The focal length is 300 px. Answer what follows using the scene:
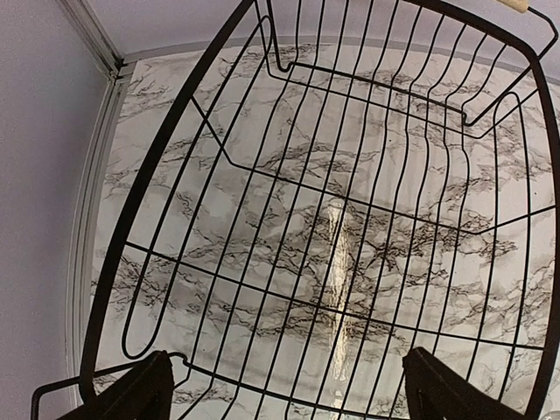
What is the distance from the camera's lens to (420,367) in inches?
3.13

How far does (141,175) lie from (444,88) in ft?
1.385

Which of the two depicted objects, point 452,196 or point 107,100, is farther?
point 107,100

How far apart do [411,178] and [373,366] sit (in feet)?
0.727

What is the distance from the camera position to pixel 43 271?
11.81 inches

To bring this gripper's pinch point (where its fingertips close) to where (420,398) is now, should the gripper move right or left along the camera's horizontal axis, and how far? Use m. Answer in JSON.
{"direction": "right", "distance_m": 0.044}

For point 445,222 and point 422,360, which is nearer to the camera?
point 422,360

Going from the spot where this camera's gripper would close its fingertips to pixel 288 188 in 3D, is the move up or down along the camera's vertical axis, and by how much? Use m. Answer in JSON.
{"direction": "up", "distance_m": 0.085}

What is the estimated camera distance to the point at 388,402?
26.6cm

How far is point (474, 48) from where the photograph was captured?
1.292 ft

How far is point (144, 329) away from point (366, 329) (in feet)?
0.804

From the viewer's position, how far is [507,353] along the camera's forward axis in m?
0.271

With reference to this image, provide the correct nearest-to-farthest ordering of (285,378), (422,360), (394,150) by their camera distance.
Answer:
(422,360), (285,378), (394,150)

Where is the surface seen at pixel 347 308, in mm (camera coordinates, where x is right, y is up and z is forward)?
(66, -97, 297)

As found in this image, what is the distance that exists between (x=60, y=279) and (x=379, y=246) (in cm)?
42.8

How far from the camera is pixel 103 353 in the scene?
0.285 metres

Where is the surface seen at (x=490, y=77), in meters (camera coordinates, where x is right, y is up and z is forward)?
(0.350, 0.237, 0.383)

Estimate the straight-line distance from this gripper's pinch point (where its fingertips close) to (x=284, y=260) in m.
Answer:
0.219

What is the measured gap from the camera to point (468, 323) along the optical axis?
285mm

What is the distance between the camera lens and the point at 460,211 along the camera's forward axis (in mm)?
322

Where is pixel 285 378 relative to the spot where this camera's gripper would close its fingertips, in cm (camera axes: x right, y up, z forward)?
(-0.1, -11.6, 18.5)

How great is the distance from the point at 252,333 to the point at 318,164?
20.3cm

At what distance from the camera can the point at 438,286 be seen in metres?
0.299

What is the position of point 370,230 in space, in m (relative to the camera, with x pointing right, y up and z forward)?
(0.094, -0.016, 0.318)

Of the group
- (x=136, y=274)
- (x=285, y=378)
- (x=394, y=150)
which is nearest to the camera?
(x=285, y=378)

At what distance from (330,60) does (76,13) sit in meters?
0.402

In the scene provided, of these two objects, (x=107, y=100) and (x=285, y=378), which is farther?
(x=107, y=100)
